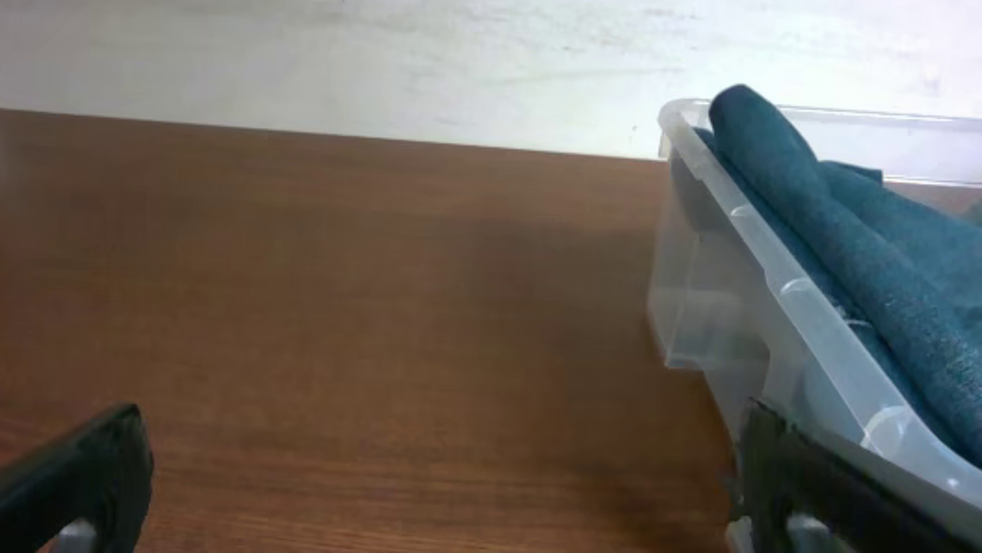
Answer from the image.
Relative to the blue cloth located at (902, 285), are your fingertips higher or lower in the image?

In the image, the fingertips appear lower than the blue cloth located at (902, 285).

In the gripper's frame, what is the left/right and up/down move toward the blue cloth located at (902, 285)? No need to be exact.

It's 15 cm right and 3 cm down.

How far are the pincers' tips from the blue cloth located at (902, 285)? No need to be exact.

That's about 18 cm.

